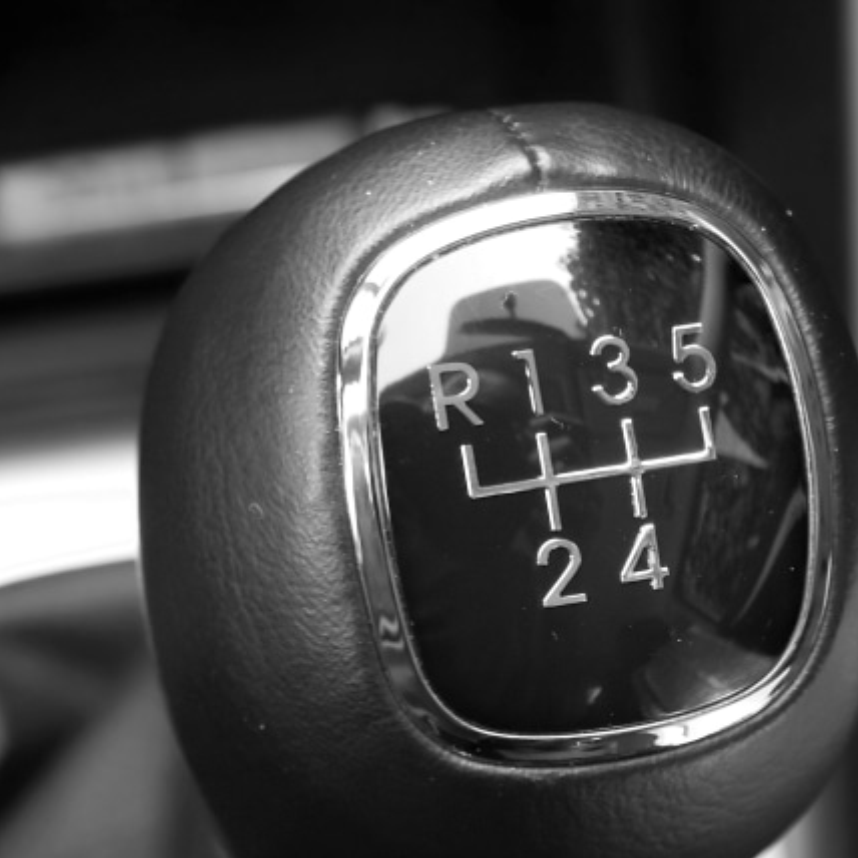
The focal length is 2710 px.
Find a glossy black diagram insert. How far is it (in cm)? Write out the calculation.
Pixel: (592, 476)
Endpoints: (564, 223), (616, 724)
Size in the image = √((616 − 564)² + (724 − 223)²) = 504 px
Real size ≈ 4.3 cm
Distance from the camera = focal length × real size / size in the image = 2710 × 4.3 / 504 = 23.1 cm
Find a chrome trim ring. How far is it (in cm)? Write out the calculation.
Pixel: (375, 476)
Endpoints: (512, 199), (600, 756)
Size in the image = √((600 − 512)² + (756 − 199)²) = 564 px
Real size ≈ 4.8 cm
Distance from the camera = focal length × real size / size in the image = 2710 × 4.8 / 564 = 23.1 cm
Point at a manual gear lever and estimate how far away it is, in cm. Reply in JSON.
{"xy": [508, 540], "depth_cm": 22.8}
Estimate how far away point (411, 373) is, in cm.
23.0
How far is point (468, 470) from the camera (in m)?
0.228
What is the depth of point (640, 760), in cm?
23.5
